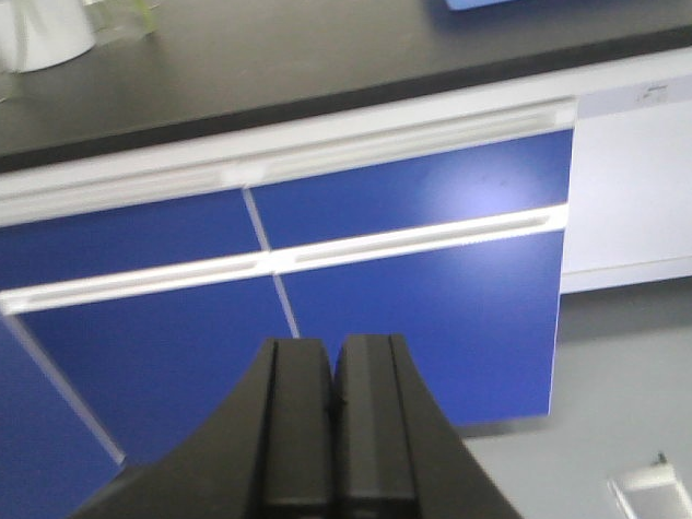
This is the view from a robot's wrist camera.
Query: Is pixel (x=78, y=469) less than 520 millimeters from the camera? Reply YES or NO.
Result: NO
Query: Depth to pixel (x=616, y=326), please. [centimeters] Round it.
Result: 124
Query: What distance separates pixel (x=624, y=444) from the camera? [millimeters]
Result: 1039
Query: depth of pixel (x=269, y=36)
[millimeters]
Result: 729
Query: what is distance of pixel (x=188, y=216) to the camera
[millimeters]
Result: 672
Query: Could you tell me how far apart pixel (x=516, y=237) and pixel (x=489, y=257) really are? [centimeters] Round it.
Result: 4
